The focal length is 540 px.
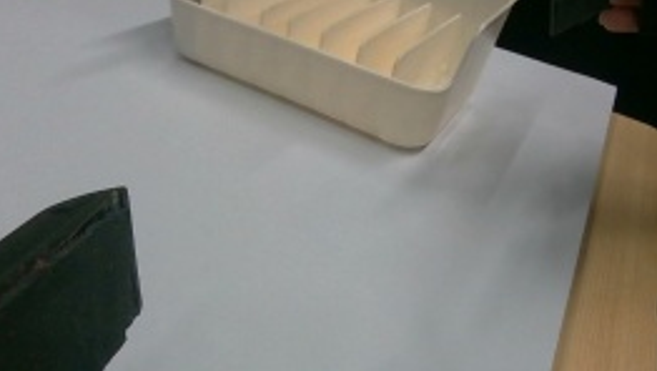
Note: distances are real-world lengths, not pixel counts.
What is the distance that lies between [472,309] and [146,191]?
6.92 inches

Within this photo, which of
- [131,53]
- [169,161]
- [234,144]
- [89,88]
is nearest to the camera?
[169,161]

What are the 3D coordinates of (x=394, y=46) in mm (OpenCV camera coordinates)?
(46, -96, 375)

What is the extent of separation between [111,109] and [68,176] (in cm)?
7.3

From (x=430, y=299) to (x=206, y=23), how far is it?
243 millimetres

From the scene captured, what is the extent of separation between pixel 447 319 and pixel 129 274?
7.34 inches

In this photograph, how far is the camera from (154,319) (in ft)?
0.731

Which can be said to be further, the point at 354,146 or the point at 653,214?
the point at 653,214

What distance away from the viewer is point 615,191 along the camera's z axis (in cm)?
40.0

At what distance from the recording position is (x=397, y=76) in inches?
13.19

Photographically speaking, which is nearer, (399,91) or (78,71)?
(399,91)

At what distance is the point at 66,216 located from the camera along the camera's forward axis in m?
0.082

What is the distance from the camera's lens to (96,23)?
44.5 centimetres

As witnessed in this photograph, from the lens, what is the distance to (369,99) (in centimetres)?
34.4

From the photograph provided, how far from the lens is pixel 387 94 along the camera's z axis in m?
0.335

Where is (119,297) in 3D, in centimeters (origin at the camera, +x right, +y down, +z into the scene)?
(-3.4, 1.8, 8.8)

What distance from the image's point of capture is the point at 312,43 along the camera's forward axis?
1.202 ft

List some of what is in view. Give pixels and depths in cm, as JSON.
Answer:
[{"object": "tray", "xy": [344, 48], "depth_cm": 35.9}]
